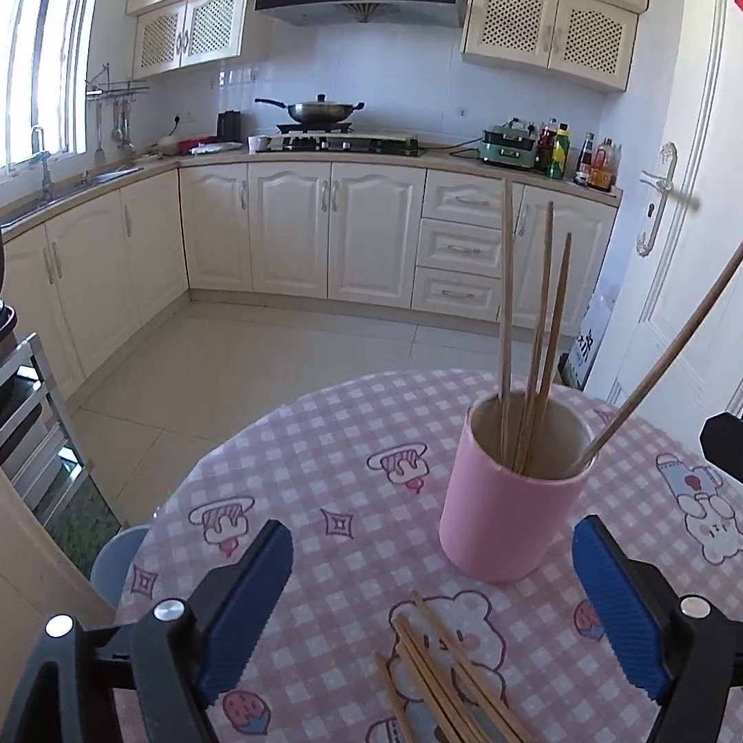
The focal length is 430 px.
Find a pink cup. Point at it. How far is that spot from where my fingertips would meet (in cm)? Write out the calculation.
Where the fingertips would meet: at (432, 521), depth ~ 13.1 cm
Pink cup: at (500, 518), depth ~ 22.9 cm
Forward = object depth - fingertip depth = 22.9 - 13.1 = 9.8 cm
Right of the fingertips ~ 3.8 cm
Down from the fingertips ~ 2.5 cm
Total distance = sqrt(forward**2 + right**2 + down**2) = sqrt(9.8**2 + 3.8**2 + 2.5**2) = 10.8 cm
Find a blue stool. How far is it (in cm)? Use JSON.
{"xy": [110, 568], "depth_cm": 62.4}
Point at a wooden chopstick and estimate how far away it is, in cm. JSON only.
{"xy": [393, 695], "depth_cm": 20.1}
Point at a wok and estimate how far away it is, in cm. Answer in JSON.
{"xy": [320, 111], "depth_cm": 155.1}
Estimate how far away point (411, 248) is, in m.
1.75
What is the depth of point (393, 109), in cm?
177.3
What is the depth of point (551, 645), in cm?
23.8
